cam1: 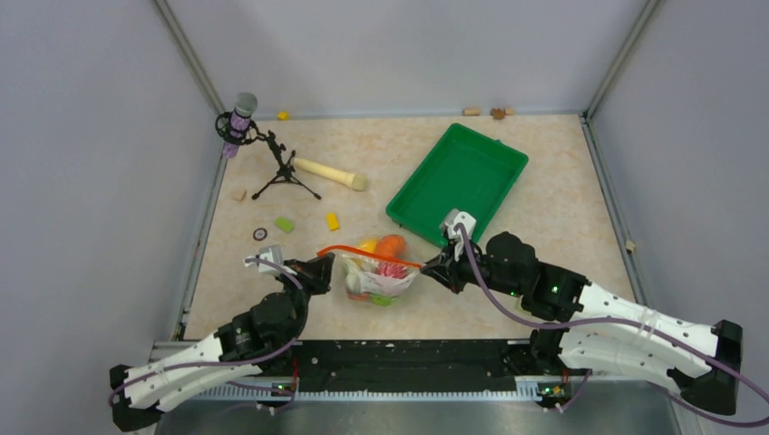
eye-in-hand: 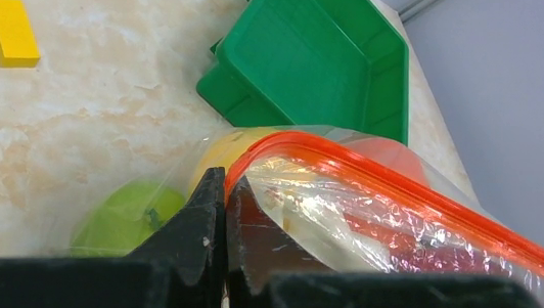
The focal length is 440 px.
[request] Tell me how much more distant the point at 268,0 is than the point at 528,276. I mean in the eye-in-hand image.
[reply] 14.6 inches
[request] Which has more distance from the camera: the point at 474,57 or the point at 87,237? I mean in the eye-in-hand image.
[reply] the point at 474,57
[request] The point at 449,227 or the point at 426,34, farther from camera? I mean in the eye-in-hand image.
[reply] the point at 426,34
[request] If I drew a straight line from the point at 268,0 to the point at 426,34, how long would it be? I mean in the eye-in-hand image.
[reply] 20.7 inches
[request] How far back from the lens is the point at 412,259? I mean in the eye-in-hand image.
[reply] 7.0 inches
